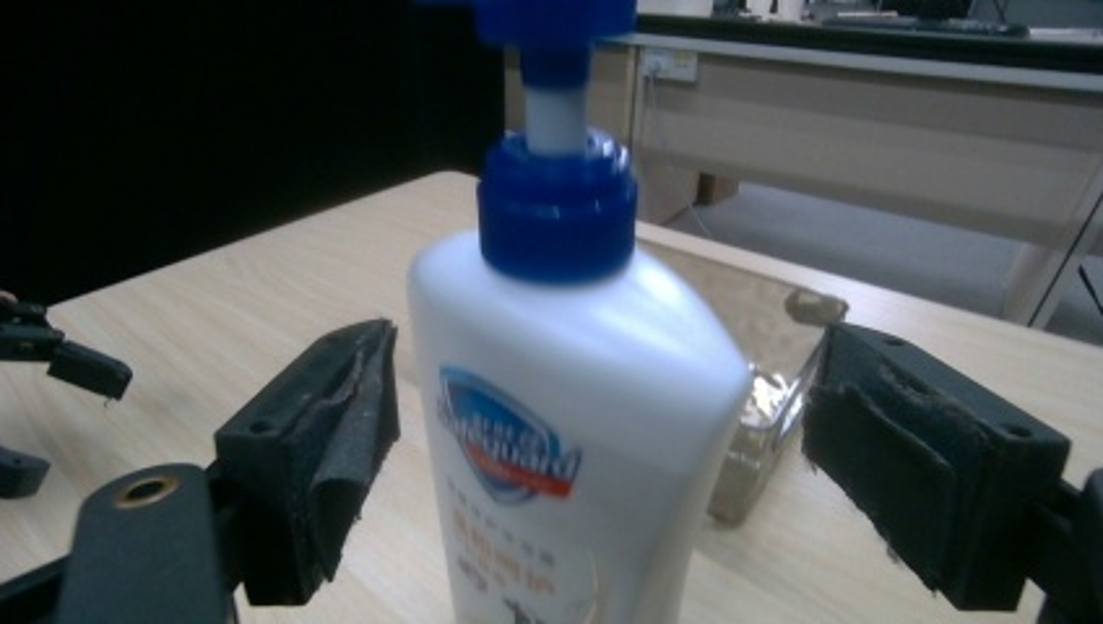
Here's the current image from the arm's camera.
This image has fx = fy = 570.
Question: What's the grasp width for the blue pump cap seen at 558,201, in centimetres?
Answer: 3.3

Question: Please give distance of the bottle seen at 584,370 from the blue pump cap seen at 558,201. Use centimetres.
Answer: 3.6

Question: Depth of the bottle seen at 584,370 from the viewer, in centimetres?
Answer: 12.0

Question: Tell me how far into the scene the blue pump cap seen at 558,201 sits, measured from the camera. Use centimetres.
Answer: 11.4

